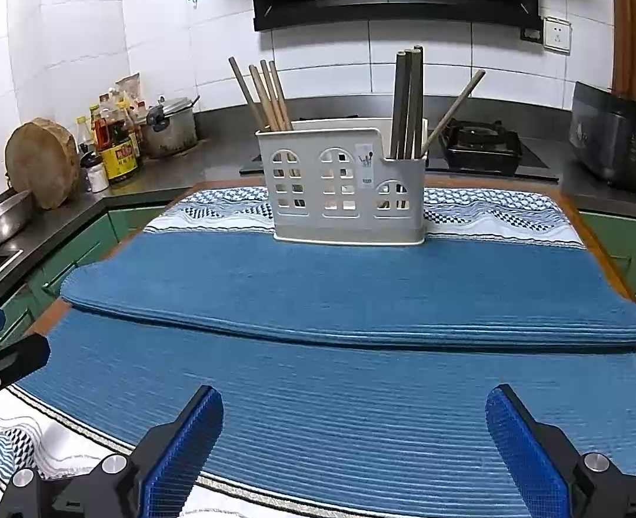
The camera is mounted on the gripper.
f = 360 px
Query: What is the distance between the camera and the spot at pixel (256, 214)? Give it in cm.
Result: 55.0 cm, roughly.
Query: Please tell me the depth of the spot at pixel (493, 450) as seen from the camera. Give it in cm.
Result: That's 19.9 cm.
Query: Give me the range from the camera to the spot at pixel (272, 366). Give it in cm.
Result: It's about 29.6 cm away.
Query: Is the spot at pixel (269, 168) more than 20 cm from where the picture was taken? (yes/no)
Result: yes
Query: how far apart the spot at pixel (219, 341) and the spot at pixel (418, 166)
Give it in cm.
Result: roughly 27.3 cm
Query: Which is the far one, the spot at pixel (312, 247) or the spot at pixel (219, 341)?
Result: The spot at pixel (312, 247) is deeper.
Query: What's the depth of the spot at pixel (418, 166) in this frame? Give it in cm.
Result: It's about 37.6 cm away.
